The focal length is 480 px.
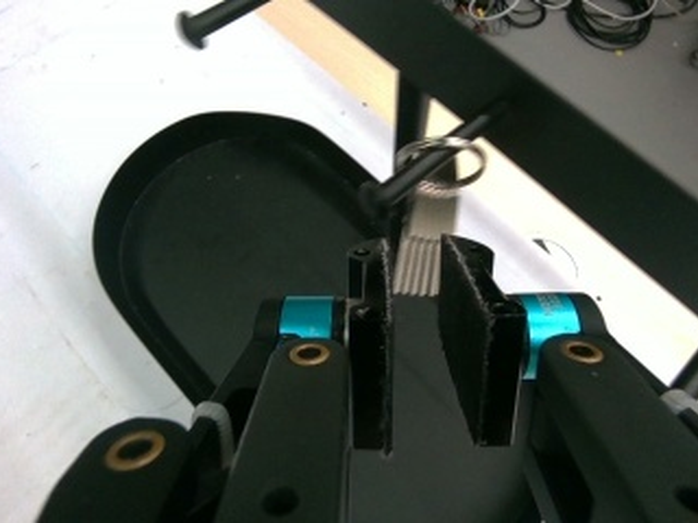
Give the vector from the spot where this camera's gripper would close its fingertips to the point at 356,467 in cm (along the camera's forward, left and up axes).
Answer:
(13.6, 0.9, -10.1)

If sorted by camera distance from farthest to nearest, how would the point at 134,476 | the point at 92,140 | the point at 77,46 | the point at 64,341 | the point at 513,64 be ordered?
the point at 77,46, the point at 92,140, the point at 64,341, the point at 513,64, the point at 134,476

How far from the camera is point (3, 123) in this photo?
0.34 metres

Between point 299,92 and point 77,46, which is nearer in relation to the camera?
point 299,92

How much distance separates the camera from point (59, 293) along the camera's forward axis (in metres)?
0.29

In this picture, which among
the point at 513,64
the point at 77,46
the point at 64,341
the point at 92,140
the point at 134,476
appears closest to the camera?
the point at 134,476

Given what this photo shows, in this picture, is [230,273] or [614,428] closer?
[614,428]

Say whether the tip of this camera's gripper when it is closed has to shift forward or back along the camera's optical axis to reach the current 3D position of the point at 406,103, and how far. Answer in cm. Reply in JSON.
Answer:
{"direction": "forward", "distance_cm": 4.1}

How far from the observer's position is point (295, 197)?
0.31 m

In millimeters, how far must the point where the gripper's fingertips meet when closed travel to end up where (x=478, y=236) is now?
200

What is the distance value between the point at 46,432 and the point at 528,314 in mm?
278

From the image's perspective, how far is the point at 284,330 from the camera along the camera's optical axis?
3.22 inches

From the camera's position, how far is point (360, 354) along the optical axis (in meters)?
0.08

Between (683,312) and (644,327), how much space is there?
0.03 meters

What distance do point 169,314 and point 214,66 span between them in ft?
0.62

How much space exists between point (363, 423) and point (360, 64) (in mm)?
331

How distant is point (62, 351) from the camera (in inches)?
10.87

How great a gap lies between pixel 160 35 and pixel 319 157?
0.17 m

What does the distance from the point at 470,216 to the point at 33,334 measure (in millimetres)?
272

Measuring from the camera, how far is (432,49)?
0.12 meters

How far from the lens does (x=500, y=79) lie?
105mm

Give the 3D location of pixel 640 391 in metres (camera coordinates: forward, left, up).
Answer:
(0.059, -0.037, -0.017)

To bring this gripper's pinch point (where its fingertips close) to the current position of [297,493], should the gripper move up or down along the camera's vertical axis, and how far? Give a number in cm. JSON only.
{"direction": "down", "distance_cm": 1.6}

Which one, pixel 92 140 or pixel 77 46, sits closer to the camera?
pixel 92 140

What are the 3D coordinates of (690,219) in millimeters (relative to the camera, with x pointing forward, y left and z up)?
(90, -67, 8)

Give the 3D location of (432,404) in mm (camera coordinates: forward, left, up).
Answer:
(258, -46, -78)

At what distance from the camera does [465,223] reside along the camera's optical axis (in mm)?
302
